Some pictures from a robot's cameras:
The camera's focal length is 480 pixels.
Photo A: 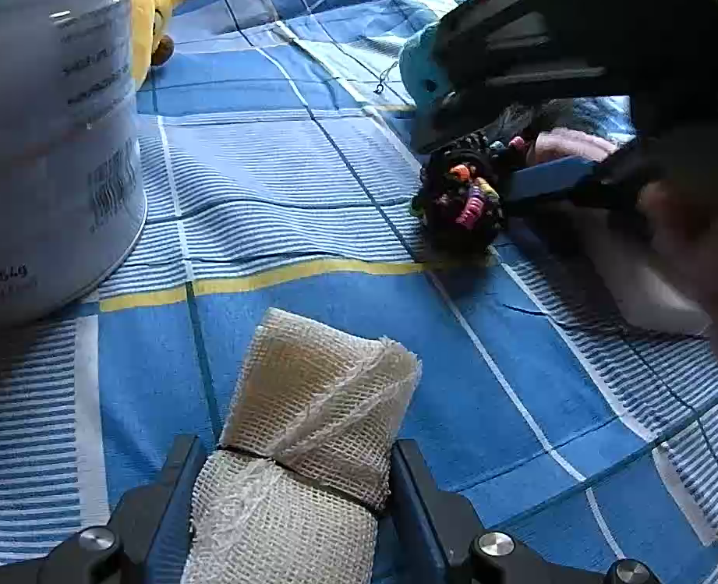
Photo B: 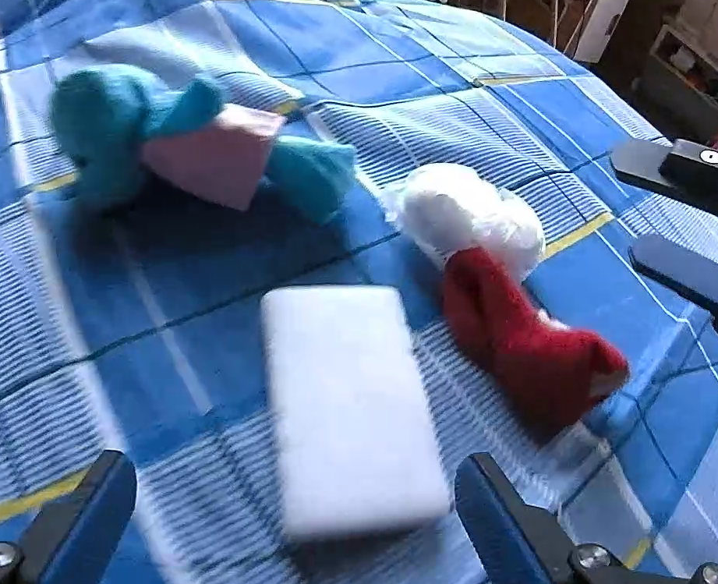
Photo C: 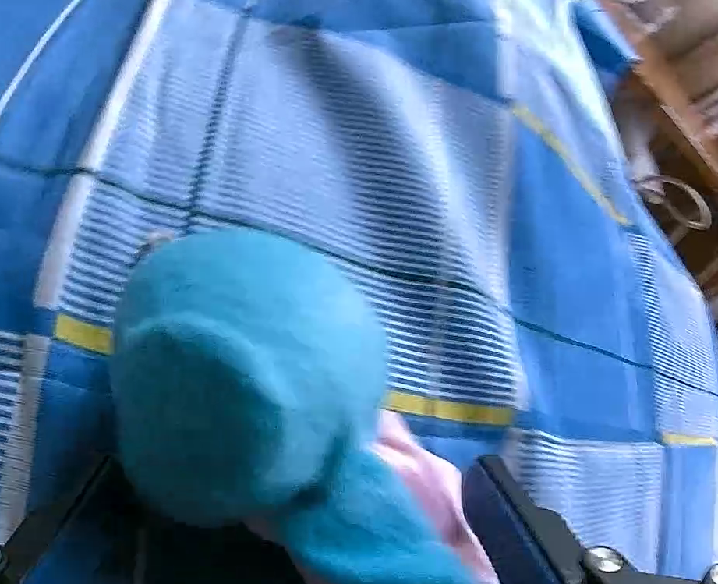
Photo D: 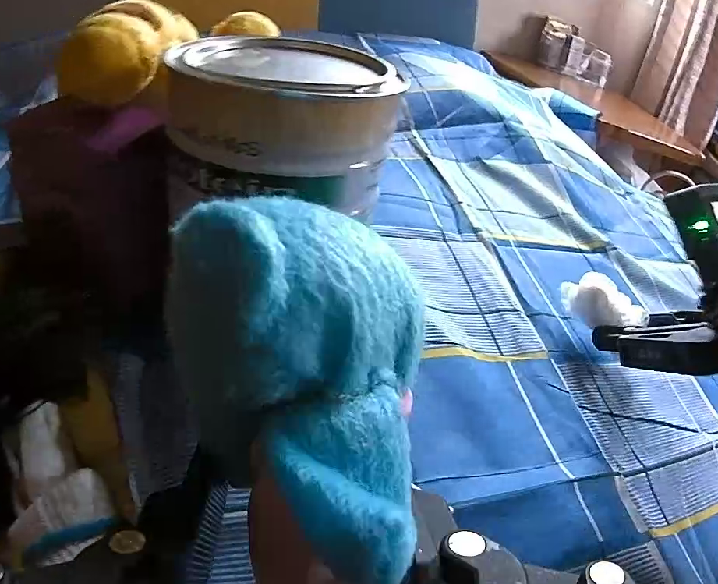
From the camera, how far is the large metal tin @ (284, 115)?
Around 193mm
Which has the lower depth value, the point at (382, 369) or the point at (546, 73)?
The point at (382, 369)
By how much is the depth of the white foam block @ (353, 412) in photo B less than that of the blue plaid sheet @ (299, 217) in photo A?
42mm
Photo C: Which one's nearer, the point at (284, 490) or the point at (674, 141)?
The point at (284, 490)
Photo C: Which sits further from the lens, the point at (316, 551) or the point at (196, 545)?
The point at (196, 545)
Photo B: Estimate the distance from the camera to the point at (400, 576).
Around 147mm
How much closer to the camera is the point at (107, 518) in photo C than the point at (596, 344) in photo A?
97mm
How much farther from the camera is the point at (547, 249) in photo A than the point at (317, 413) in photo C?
151mm
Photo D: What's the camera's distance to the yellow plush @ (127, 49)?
Around 219mm
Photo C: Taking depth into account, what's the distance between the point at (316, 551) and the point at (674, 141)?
Around 839mm
